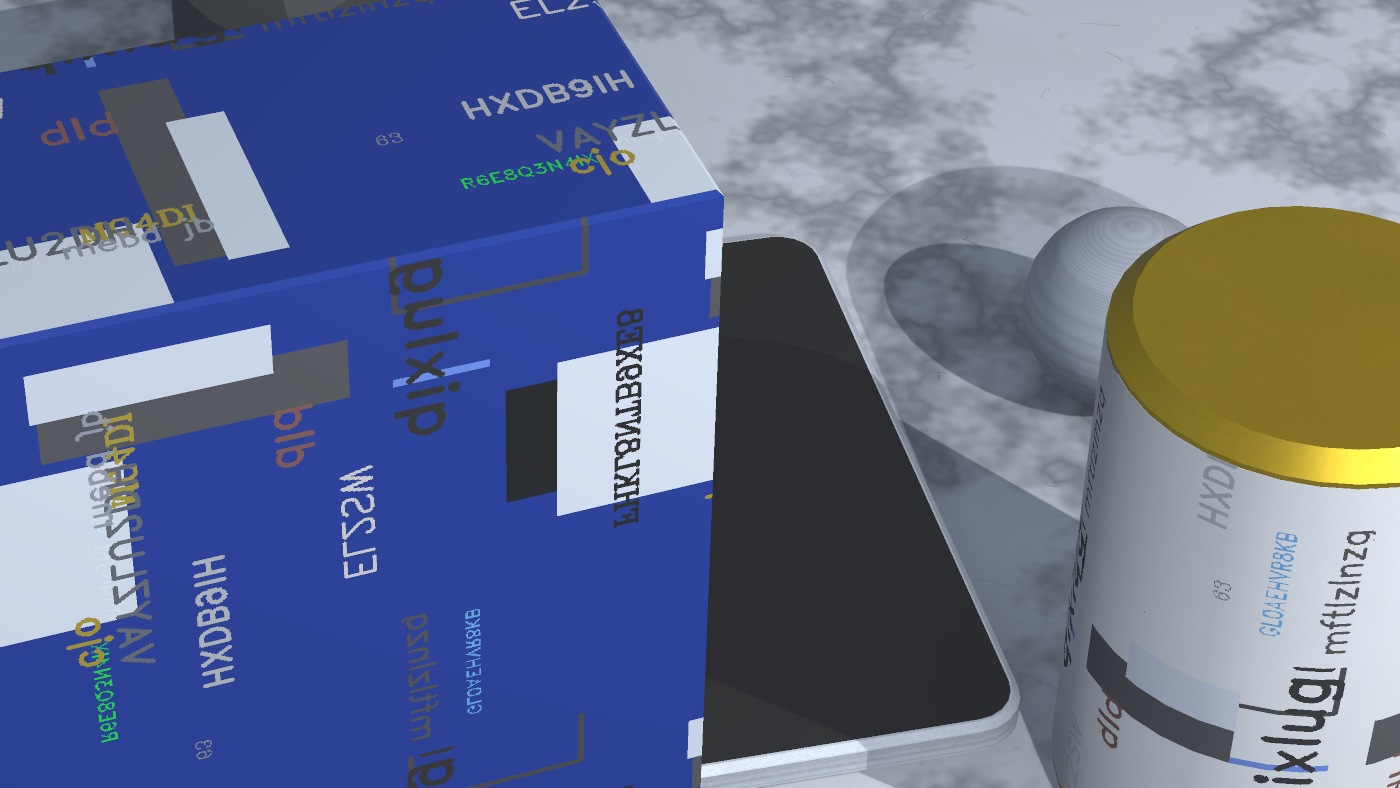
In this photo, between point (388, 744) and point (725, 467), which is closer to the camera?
point (388, 744)

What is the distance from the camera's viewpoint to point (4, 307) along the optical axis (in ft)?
1.44

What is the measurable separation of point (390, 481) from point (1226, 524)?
0.556 ft

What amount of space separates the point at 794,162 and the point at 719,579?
153 millimetres

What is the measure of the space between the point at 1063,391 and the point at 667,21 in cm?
16.3

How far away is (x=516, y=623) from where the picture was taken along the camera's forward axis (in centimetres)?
49.7

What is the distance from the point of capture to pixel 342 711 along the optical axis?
495 mm

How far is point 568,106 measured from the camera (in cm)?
47.6

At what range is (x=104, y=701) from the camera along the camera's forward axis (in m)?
0.48

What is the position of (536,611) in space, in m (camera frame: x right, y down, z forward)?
(-0.023, 0.031, 0.497)

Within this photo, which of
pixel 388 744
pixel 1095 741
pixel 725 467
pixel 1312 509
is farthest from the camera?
pixel 725 467

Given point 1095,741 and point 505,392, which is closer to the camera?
point 505,392

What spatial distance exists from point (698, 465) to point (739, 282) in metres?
0.28

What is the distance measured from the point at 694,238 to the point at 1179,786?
20.0cm

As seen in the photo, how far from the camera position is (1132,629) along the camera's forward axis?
61.1 centimetres

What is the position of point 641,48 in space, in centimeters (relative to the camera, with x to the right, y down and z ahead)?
(-1.4, -8.3, 84.7)

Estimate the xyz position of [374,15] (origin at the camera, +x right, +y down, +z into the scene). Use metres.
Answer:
(-0.046, -0.053, 0.491)

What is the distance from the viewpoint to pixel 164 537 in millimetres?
463

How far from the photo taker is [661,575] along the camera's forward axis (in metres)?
0.50

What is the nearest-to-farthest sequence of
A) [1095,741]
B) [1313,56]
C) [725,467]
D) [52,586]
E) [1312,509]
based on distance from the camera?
[52,586]
[1312,509]
[1095,741]
[725,467]
[1313,56]

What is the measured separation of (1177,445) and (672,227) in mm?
147

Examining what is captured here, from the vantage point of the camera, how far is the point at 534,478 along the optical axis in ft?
1.58

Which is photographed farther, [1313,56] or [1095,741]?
[1313,56]
